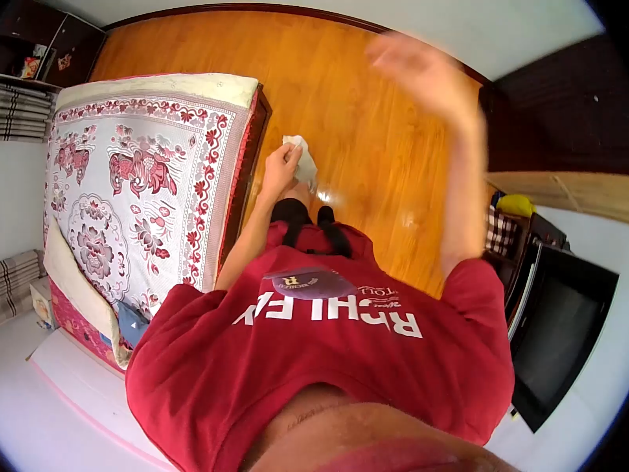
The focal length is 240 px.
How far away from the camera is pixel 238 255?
445mm

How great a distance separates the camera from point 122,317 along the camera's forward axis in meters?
0.935

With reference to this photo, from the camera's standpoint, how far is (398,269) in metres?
1.494

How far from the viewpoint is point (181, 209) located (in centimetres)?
95.9

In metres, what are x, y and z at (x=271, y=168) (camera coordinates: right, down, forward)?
(-0.092, -0.146, 0.500)

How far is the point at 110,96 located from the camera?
738 millimetres

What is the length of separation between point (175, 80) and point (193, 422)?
119.6 cm

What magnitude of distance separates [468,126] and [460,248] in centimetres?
18.1

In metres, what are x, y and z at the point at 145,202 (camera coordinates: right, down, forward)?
(-0.802, -0.157, 0.936)

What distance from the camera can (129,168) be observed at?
2.918ft

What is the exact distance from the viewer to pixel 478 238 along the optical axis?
1.003ft

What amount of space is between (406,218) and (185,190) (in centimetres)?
123.4

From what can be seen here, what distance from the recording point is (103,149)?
2.719 ft

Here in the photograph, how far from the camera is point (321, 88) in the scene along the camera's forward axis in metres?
1.220

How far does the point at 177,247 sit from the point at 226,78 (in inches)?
31.24

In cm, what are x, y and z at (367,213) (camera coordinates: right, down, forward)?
(31.7, -13.4, 141.0)
